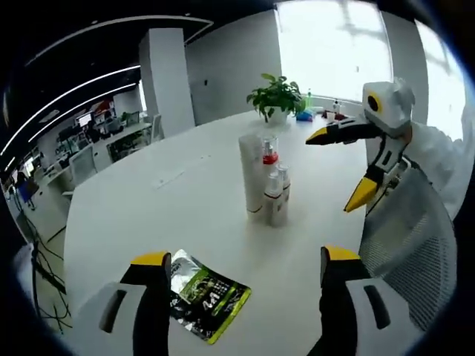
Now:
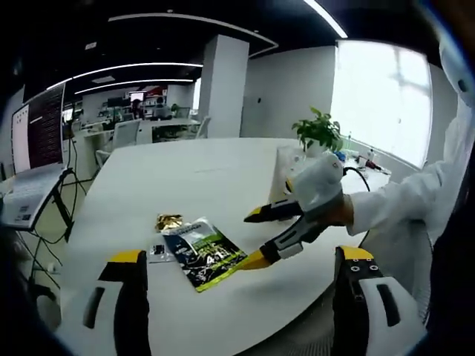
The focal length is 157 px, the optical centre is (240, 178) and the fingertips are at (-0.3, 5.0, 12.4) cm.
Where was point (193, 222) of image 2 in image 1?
[171, 261]
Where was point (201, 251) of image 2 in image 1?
[193, 298]
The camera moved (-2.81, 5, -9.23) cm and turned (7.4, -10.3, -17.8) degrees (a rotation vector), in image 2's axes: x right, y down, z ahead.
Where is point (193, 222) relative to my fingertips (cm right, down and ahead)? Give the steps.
Match in image 1: (171, 261)
Lens distortion: too large to triangulate
Depth ≈ 35.6 cm
Right of the camera ≈ -11.4 cm
Down from the camera ≈ 10.6 cm
Offset = (right, down, depth) - fingertips = (-11.4, 10.6, 35.6) - (-0.3, 5.0, 12.4) = (-11.1, 5.6, 23.2) cm
Between the fingers? no
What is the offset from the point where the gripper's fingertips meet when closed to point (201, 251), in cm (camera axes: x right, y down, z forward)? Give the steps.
Match in image 1: (193, 298)
Lens distortion: too large to triangulate
Depth ≈ 27.6 cm
Right of the camera ≈ -7.7 cm
Down from the camera ≈ 14.4 cm
Offset = (right, down, depth) - fingertips = (-7.7, 14.4, 27.6) - (-0.3, 5.0, 12.4) = (-7.4, 9.4, 15.2) cm
Between the fingers? no
